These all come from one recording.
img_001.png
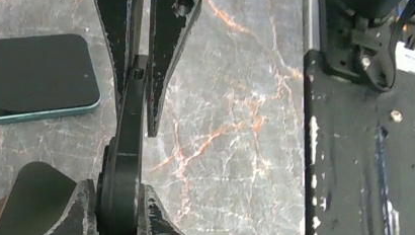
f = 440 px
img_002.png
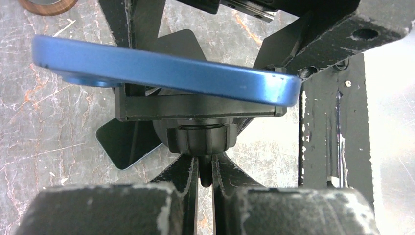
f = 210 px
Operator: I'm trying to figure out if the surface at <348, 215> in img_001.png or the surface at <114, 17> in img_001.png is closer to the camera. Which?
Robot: surface at <114, 17> in img_001.png
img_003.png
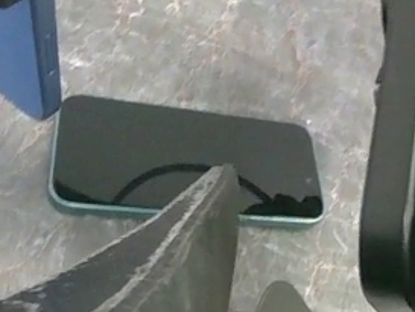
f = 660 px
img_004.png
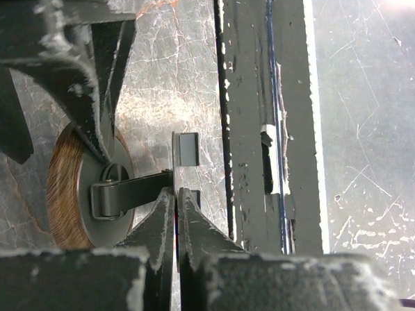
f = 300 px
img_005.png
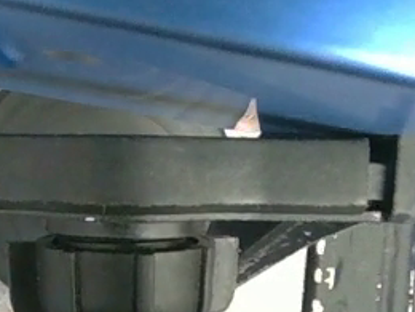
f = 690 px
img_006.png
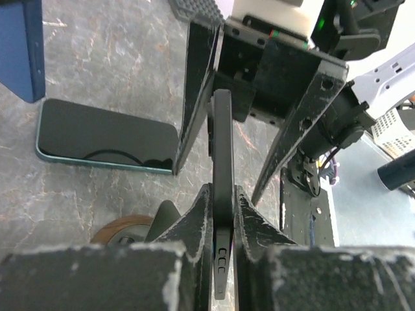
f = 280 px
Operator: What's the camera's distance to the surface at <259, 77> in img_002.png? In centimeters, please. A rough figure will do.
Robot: 7
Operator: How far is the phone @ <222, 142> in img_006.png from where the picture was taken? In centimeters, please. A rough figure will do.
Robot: 11
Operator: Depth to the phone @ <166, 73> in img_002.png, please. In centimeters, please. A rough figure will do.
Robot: 7
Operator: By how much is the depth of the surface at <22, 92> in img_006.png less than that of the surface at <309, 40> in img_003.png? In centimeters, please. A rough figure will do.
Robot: 32
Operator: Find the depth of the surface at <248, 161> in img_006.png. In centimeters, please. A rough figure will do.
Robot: 43
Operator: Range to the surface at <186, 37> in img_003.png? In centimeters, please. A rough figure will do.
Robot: 44
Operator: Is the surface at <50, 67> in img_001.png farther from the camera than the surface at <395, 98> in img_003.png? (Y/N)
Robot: Y
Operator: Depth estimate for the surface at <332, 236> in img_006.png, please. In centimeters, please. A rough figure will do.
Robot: 44
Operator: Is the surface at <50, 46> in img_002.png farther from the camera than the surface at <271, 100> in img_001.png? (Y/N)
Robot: N
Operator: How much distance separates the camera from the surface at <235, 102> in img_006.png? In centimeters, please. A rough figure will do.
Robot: 25
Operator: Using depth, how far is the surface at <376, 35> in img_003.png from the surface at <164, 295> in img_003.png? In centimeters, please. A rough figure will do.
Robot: 45
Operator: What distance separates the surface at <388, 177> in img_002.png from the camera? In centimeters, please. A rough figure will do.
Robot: 33
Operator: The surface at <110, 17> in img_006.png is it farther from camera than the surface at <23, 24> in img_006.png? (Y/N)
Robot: Y
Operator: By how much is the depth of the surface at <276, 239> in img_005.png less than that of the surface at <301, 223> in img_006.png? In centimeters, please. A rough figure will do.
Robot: 28
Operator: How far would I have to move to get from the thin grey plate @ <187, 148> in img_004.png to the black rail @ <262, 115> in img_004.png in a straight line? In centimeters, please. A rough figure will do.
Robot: 18
